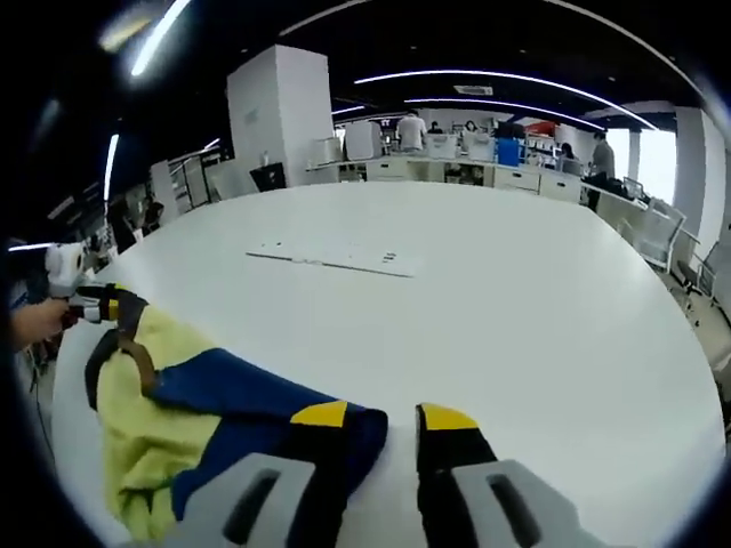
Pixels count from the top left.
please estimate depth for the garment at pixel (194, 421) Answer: 11.8 centimeters.
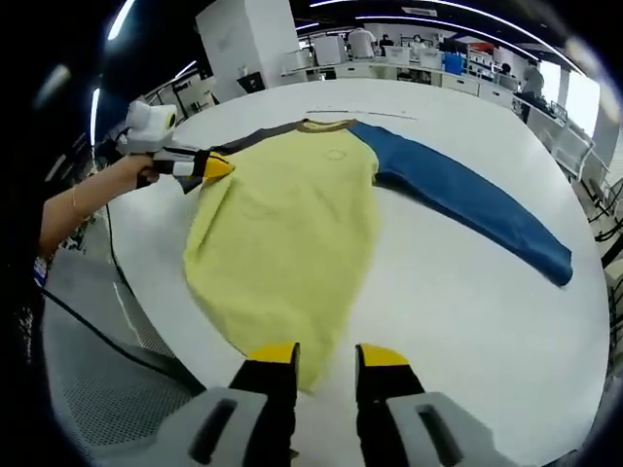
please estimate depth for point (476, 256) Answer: 16.2 centimeters.
